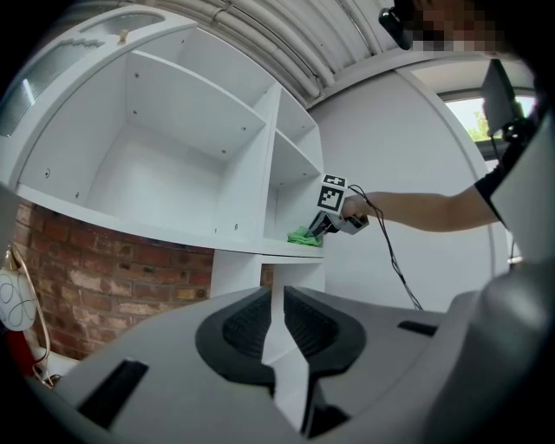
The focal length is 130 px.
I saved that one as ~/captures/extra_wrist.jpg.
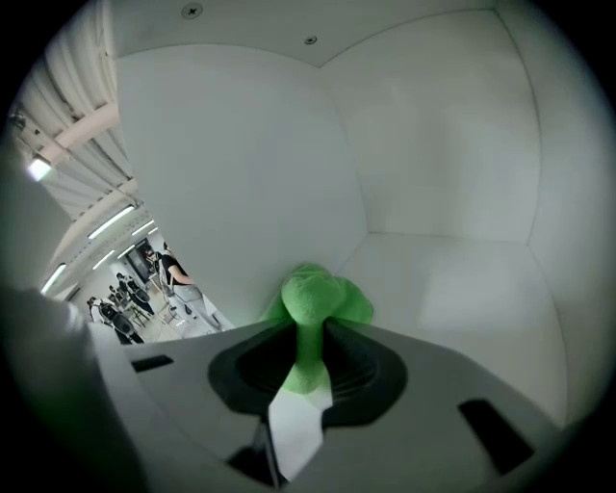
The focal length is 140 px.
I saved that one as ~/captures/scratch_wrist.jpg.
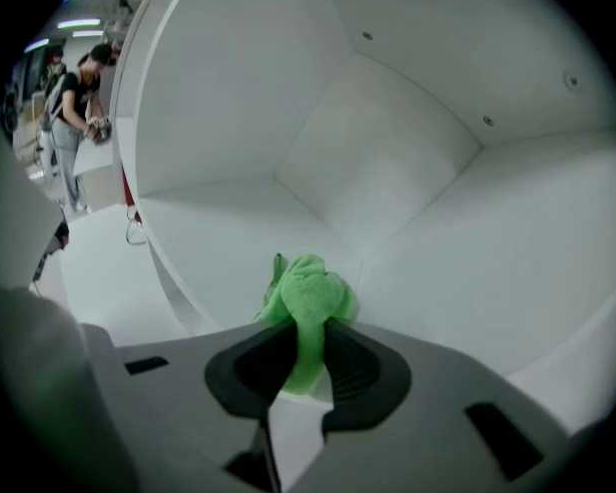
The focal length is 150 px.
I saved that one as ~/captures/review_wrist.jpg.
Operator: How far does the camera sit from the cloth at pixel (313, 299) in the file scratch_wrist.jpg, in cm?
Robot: 10.2
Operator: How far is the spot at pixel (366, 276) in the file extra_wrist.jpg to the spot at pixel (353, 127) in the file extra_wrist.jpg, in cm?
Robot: 107.3
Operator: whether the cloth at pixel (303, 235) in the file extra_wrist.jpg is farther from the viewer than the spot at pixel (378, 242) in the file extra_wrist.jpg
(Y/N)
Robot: N.
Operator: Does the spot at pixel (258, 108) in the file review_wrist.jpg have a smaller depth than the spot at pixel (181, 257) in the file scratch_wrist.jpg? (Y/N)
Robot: N.
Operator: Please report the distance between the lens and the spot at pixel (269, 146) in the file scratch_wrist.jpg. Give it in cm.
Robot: 10.7
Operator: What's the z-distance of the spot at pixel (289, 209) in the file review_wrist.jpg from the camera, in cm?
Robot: 26.2
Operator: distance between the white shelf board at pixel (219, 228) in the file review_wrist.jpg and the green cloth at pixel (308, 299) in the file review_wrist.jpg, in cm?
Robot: 12.4
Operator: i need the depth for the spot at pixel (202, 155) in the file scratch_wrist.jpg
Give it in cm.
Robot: 7.5
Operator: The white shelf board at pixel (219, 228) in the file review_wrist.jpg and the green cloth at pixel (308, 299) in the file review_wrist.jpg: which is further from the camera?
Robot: white shelf board
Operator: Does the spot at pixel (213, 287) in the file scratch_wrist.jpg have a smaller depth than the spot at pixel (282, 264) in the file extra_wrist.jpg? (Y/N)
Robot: Y.
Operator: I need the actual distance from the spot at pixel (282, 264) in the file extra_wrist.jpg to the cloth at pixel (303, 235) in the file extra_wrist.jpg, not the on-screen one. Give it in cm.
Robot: 20.3
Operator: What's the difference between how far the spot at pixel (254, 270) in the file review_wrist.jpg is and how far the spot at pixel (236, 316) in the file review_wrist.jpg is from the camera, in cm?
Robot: 3.7
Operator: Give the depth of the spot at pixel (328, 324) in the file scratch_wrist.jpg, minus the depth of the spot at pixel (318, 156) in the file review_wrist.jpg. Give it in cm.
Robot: -15.3
